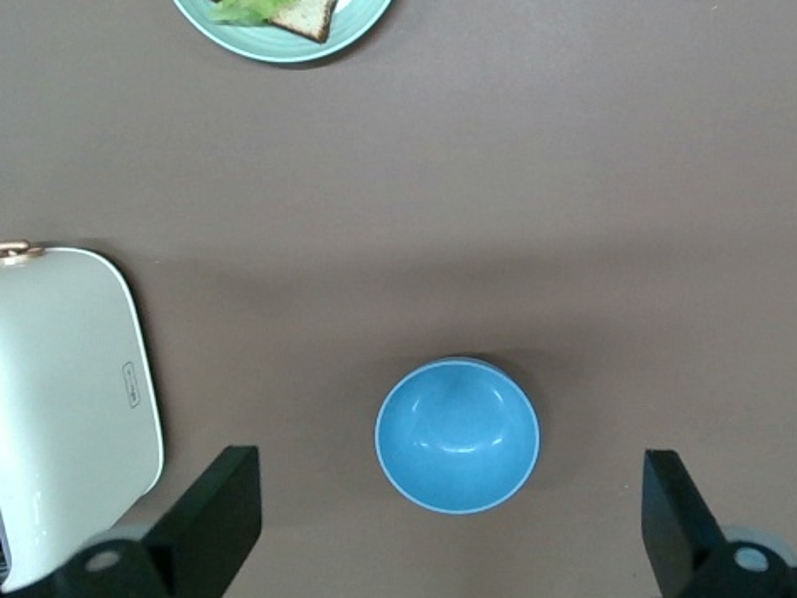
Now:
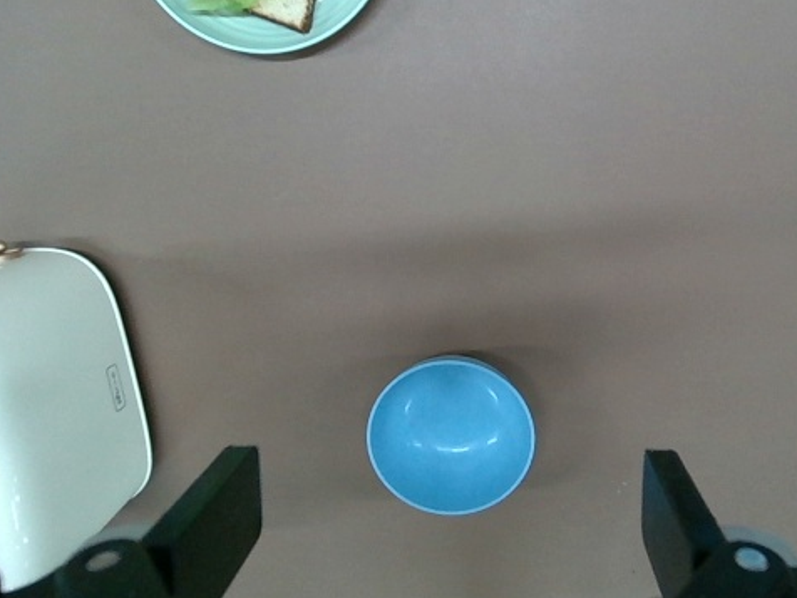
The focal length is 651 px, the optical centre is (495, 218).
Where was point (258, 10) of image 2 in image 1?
[278, 21]
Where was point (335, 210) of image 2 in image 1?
[348, 214]
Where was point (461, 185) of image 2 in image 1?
[470, 191]
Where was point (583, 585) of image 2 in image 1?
[585, 587]
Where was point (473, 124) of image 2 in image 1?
[482, 132]
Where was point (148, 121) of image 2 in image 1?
[168, 126]
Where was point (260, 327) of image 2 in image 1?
[272, 328]
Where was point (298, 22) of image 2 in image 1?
[316, 32]
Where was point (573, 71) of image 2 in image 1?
[579, 82]
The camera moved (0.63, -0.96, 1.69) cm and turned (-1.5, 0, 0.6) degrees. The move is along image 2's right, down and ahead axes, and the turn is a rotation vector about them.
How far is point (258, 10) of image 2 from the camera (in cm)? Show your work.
In image 1: (278, 21)
Lens distortion: small
Corrected for the turn = (278, 21) rotated by (1.5, 0, -0.6) degrees = (274, 5)
Parallax in x = 274 - 258 = 16 px
Pixels from centre = 274 - 495 = -221 px
Depth = (focal length * move right - pixels from centre * move ahead) / parallax = (651 * 0.63 - (-221) * 1.69) / 16 = (410.13 - (-373.49)) / 16 = 783.62 / 16 = 49.0 cm
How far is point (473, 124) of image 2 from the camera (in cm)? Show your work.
In image 1: (482, 132)
Lens distortion: small
Corrected for the turn = (482, 132) rotated by (1.5, 0, -0.6) degrees = (481, 115)
Parallax in y = 115 - 124 = -9 px, too small to triangulate
Estimated depth ~ 52.5 cm
